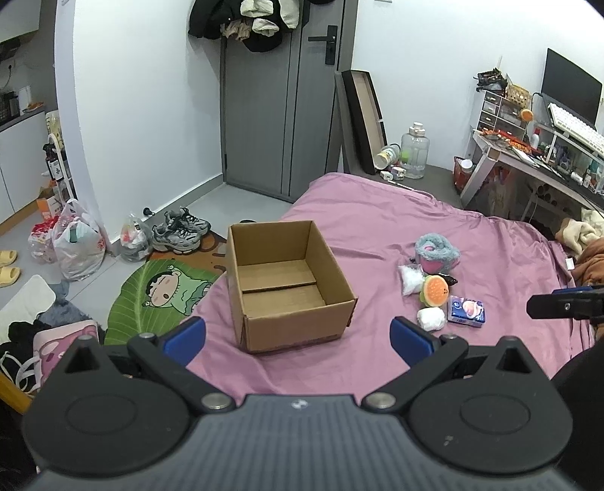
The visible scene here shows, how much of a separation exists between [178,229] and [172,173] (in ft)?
1.313

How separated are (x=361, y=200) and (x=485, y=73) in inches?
33.98

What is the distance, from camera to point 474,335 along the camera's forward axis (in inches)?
16.54

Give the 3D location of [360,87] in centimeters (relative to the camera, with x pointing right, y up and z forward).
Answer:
(26.2, 70.3, 103.5)

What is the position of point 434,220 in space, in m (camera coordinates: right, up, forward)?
(0.376, 0.088, 0.713)

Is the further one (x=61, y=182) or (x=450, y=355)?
(x=61, y=182)

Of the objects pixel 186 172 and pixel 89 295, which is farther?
pixel 186 172

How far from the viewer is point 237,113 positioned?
1.531 metres

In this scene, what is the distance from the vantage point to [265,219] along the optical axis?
154.7 centimetres

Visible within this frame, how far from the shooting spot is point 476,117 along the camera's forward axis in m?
0.903

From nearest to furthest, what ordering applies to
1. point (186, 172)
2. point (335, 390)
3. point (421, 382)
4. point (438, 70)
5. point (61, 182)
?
point (421, 382) < point (335, 390) < point (438, 70) < point (61, 182) < point (186, 172)

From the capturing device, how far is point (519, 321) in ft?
1.428

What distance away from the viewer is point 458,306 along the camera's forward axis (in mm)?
450

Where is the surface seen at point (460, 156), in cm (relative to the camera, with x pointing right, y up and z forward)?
(76.6, 45.1, 112.5)

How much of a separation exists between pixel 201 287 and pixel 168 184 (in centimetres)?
68.7

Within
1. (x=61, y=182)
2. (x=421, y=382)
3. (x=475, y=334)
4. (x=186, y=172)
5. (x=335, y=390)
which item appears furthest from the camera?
(x=186, y=172)

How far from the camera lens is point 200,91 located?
1.338m

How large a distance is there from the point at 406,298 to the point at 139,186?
51.52 inches

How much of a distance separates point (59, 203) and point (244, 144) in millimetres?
1204

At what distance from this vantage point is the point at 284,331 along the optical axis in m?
0.369

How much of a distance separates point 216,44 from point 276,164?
0.842 m

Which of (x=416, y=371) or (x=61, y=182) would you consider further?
(x=61, y=182)

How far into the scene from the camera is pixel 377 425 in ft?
0.166
